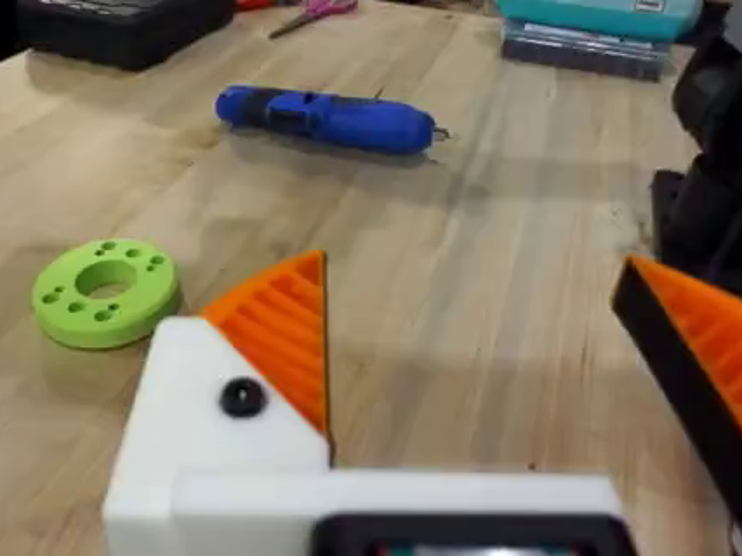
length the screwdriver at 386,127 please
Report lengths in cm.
22.3

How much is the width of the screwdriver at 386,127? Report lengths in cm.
4.2

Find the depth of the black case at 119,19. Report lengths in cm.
68.7

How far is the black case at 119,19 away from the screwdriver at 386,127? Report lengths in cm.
33.9

